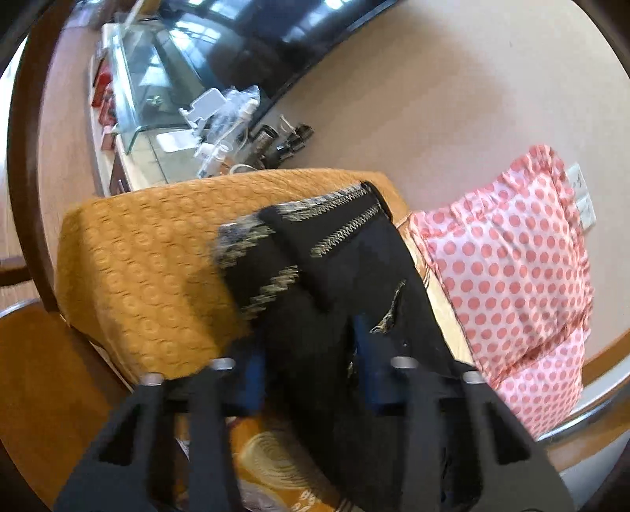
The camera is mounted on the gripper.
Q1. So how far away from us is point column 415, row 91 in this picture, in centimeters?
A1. Approx. 48.0 cm.

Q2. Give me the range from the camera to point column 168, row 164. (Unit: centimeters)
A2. Approx. 48.7 cm.

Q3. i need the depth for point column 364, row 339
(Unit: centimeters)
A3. Approx. 9.8 cm.

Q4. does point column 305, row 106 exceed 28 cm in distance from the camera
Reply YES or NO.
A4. YES.

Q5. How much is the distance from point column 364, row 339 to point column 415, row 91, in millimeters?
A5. Approx. 651 mm.

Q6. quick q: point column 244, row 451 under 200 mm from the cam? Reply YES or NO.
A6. YES.

